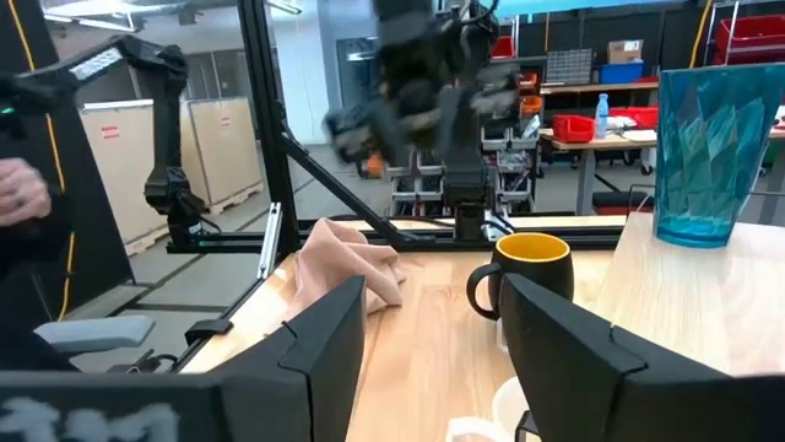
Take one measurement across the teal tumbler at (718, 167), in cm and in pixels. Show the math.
True size ≈ 15.6 cm
Edge pixels: (715, 246), (722, 66)
Apparent size = √((722 - 715)² + (246 - 66)²) = 180 px
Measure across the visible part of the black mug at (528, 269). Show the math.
True size ≈ 12.4 cm
Edge pixels: (466, 286), (571, 259)
Apparent size = √((571 - 466)² + (286 - 259)²) = 108 px
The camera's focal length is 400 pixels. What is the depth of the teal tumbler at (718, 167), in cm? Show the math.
Depth = focal length × true size / apparent size = 400 × 15.6 / 180 = 34.7 cm
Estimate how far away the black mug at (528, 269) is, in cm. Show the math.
Depth = focal length × true size / apparent size = 400 × 12.4 / 108 = 45.9 cm
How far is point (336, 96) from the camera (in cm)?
525.5
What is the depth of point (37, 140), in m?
1.997
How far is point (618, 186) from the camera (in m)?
3.619
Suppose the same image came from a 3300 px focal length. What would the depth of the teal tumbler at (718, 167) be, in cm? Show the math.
Depth = focal length × true size / apparent size = 3300 × 15.6 / 180 = 286.0 cm
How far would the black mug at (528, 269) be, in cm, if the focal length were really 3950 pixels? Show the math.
Depth = focal length × true size / apparent size = 3950 × 12.4 / 108 = 453.5 cm
